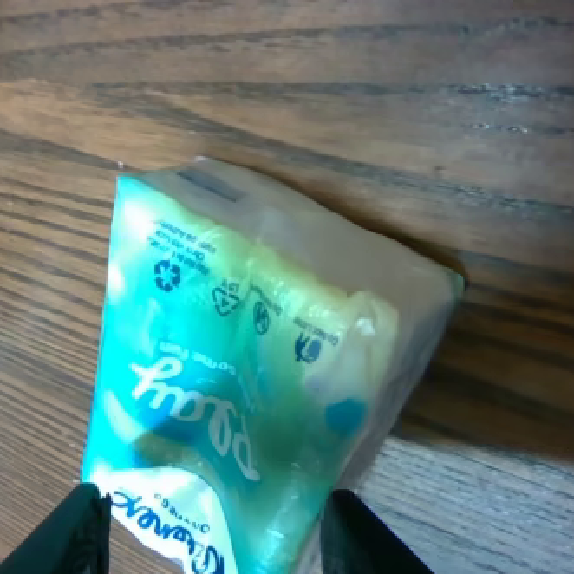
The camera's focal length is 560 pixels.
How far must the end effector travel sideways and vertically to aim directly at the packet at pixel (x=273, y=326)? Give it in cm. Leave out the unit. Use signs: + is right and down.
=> 0.6, -3.6
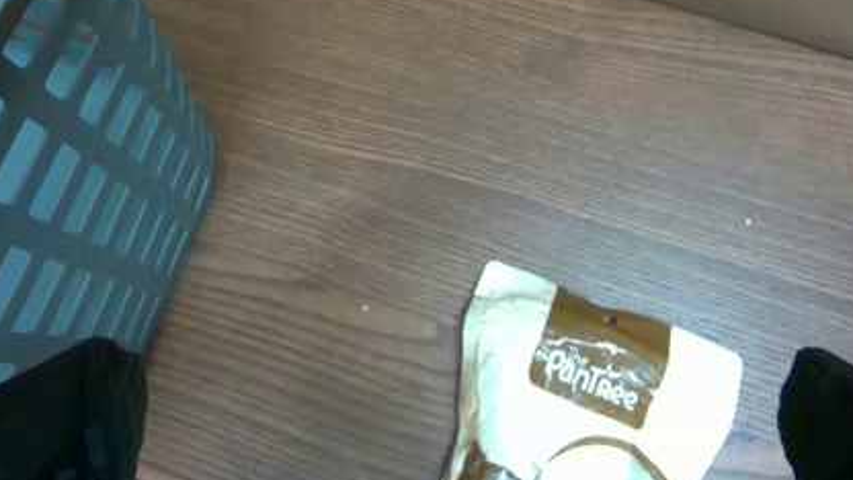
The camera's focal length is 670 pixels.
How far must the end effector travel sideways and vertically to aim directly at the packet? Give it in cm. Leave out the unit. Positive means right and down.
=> 7.7, 20.9
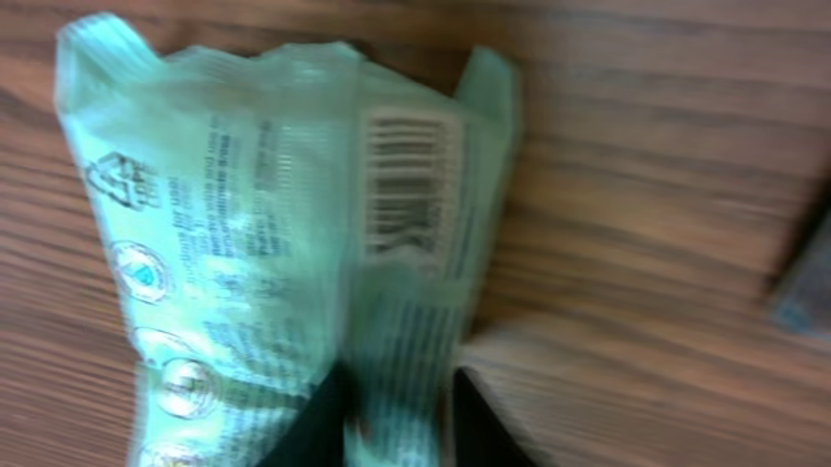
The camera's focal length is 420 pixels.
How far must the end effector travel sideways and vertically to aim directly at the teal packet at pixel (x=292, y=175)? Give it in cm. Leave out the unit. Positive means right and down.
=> -2.4, -4.6
